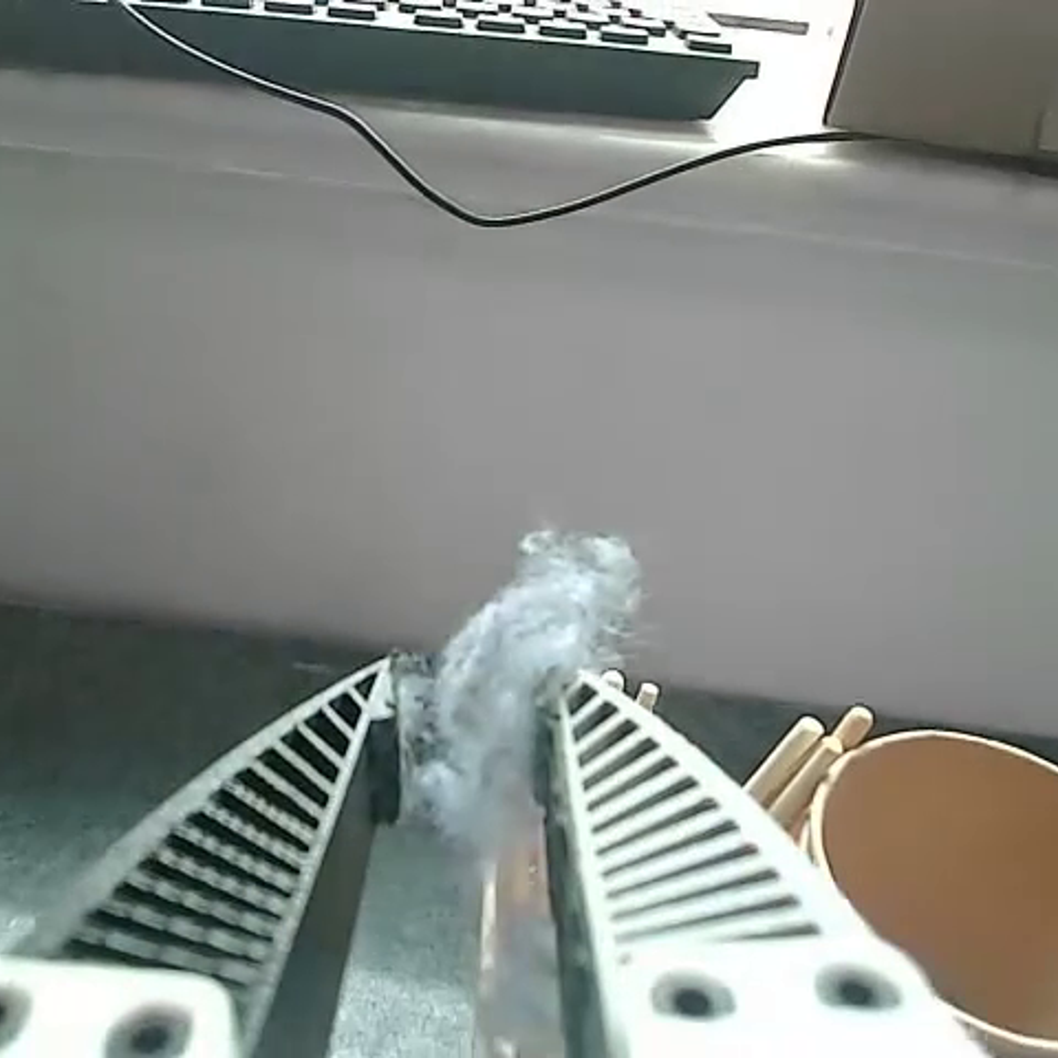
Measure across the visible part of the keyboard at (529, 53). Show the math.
Physical size ≈ 18.4 cm
Edges: (180, 37), (757, 64)
Size in pixels = √((757 - 180)² + (64 - 37)²) = 578 px
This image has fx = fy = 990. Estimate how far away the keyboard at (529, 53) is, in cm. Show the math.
Distance = focal length × physical size / size in pixels = 990 × 18.4 / 578 = 31.5 cm
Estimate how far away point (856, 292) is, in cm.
37.1
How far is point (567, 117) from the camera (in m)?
0.328
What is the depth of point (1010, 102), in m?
0.310
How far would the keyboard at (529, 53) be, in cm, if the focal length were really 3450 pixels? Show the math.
Distance = focal length × physical size / size in pixels = 3450 × 18.4 / 578 = 109.8 cm
